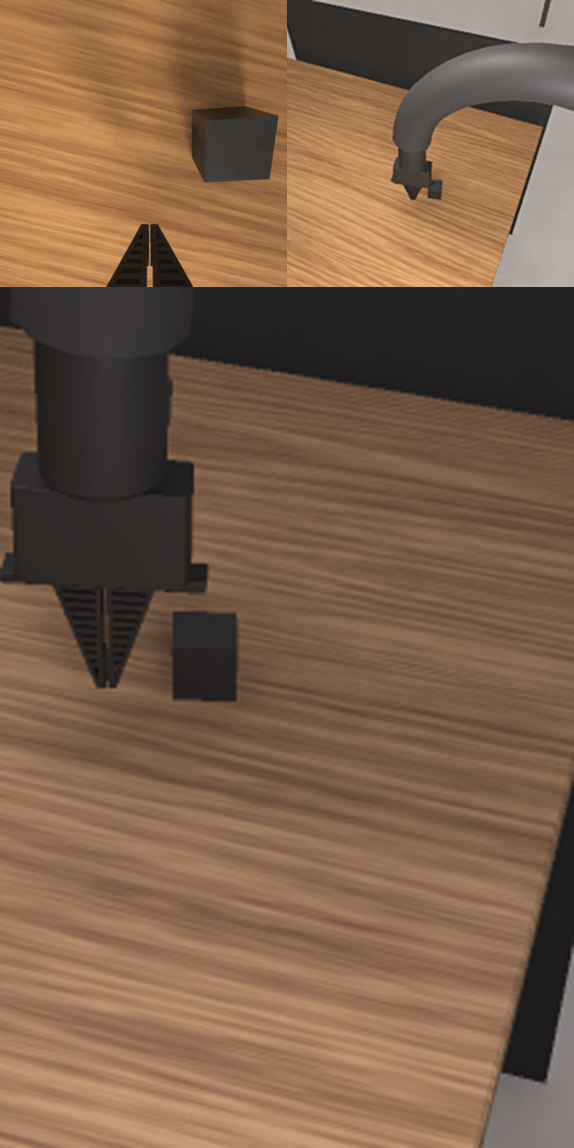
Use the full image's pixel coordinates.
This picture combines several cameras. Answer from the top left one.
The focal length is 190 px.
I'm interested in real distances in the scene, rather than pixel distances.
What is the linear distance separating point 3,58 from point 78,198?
0.328 ft

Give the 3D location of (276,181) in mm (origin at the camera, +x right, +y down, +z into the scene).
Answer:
(90, 26, 131)

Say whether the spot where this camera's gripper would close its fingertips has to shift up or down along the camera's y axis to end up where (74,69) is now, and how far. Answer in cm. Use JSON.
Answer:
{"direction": "up", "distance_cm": 9.1}

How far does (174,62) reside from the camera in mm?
109

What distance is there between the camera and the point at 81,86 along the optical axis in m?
0.115

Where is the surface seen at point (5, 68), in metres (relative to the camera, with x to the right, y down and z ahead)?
(-0.081, -0.044, 0.114)

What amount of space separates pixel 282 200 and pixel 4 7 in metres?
0.207

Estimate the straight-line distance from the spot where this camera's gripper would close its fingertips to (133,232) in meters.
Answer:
0.046

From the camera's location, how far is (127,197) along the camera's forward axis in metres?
0.139

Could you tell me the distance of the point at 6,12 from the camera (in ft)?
0.343

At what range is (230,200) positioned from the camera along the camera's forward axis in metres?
0.137

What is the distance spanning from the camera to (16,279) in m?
0.170

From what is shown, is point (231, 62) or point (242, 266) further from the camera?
point (242, 266)

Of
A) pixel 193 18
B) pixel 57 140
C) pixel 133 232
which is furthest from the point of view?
pixel 133 232

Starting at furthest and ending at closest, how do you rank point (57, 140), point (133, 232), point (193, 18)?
point (133, 232), point (57, 140), point (193, 18)

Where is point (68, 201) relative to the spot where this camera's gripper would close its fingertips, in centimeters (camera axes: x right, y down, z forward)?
(-5.8, -0.5, 3.3)

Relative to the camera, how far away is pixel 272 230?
14.3 centimetres

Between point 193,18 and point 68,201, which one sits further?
point 68,201

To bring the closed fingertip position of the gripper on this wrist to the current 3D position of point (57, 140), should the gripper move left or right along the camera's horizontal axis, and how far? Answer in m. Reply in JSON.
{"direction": "left", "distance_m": 0.060}

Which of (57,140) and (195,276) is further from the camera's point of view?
(195,276)

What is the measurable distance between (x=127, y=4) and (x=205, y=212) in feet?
0.457

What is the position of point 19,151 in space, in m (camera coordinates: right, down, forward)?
(-0.084, 0.006, 0.131)

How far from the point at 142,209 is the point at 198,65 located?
103 mm

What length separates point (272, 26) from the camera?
0.335 feet

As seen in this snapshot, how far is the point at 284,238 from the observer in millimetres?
145

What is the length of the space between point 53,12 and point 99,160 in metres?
0.087
